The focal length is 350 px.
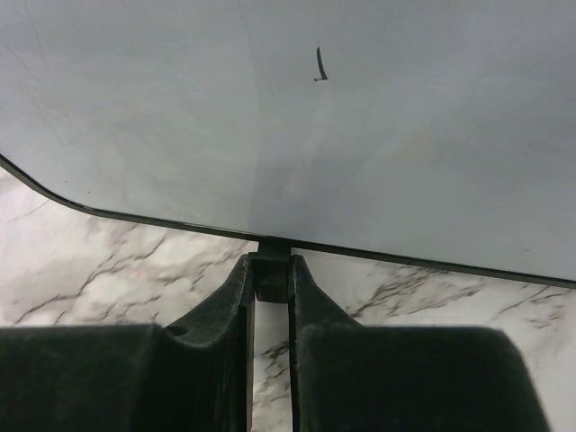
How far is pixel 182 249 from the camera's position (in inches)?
6.28

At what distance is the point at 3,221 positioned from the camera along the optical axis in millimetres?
171

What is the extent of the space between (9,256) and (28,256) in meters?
0.010

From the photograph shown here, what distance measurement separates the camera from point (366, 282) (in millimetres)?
150

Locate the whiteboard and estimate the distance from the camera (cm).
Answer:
[378,145], 7.7 cm

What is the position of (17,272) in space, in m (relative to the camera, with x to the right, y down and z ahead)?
(-0.132, 0.026, 0.169)

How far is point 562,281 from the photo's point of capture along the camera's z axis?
0.127 meters

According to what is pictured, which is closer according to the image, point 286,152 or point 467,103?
point 467,103

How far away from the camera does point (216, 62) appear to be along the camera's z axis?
0.209ft

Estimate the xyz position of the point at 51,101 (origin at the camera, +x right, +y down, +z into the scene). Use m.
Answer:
(-0.056, -0.028, 0.082)

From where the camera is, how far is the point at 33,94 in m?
0.081

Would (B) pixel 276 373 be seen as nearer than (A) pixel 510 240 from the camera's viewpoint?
No

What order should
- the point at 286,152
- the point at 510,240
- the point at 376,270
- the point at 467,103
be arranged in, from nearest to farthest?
the point at 467,103 → the point at 286,152 → the point at 510,240 → the point at 376,270

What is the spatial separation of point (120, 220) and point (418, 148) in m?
0.140

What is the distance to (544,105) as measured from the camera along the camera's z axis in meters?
0.061

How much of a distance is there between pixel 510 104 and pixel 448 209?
38 mm

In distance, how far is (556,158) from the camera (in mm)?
72

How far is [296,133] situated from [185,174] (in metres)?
0.041
